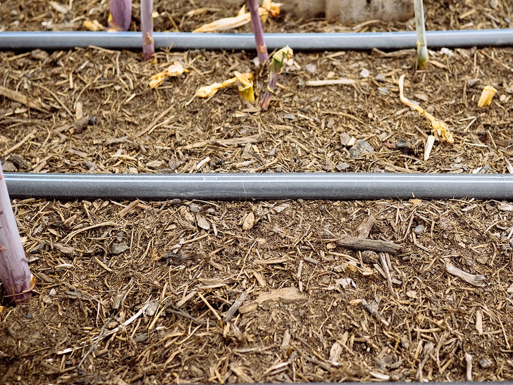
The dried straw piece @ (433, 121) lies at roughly 57.2 centimeters from the camera.
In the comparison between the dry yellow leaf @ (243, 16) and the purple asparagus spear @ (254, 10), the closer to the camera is the purple asparagus spear.
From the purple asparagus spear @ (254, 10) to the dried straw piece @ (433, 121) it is 17.7 centimeters.
